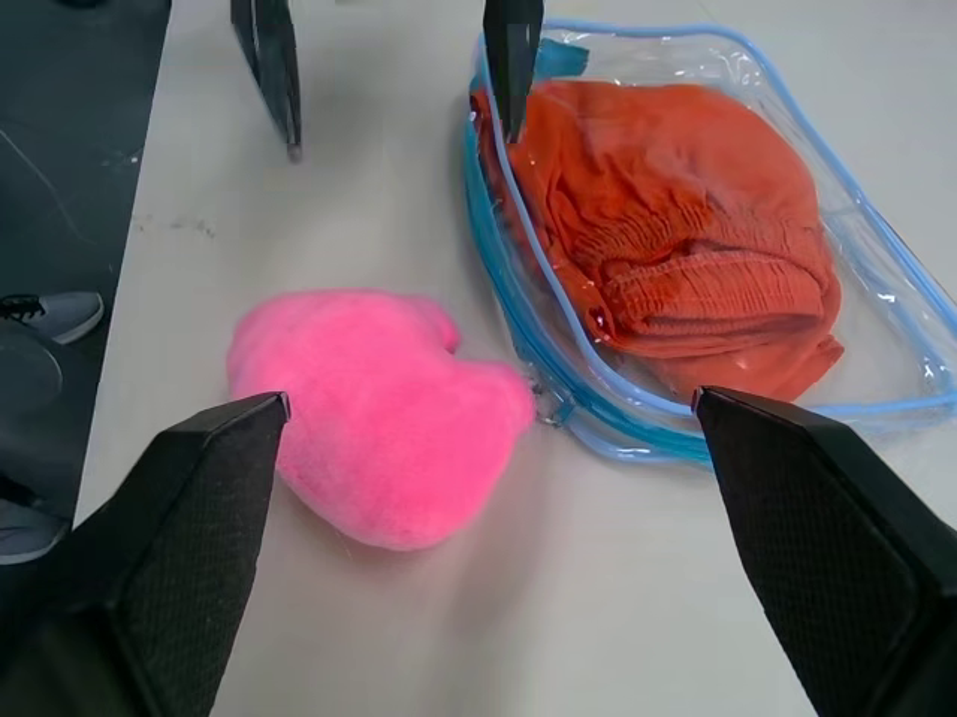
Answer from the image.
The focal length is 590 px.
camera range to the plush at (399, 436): 16cm
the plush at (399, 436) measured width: 9cm
